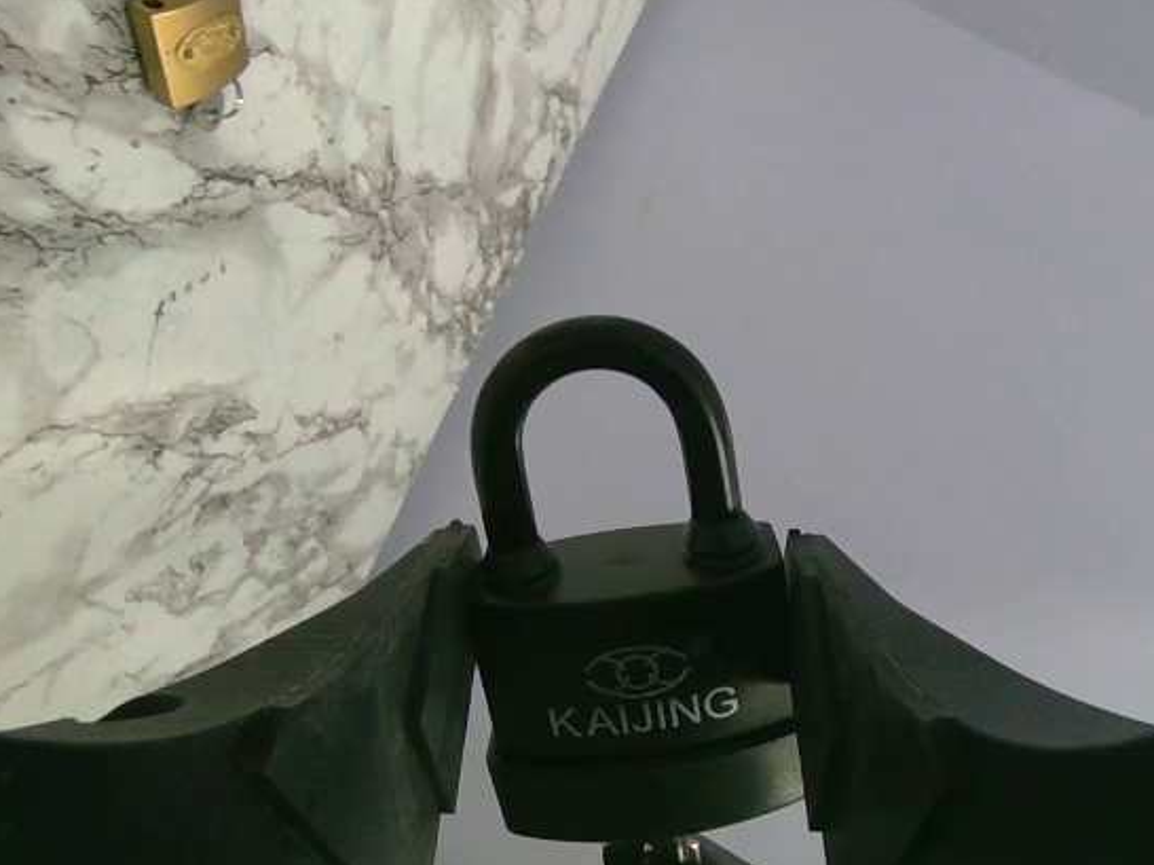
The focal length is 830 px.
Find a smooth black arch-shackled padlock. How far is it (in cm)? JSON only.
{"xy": [630, 646], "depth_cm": 13.4}
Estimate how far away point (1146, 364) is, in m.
0.713
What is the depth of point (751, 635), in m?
0.136
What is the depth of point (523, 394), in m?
0.130
